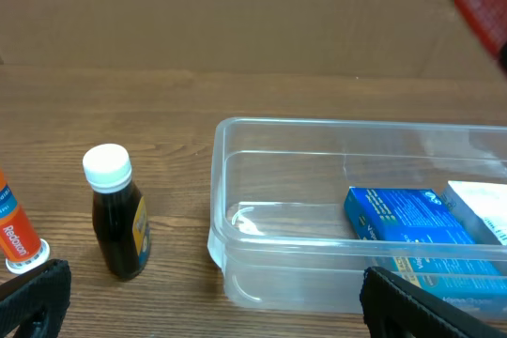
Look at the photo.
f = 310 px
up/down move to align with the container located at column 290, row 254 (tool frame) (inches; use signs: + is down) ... 2.1
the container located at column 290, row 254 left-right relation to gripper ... right
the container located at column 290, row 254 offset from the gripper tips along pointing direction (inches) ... 2.7
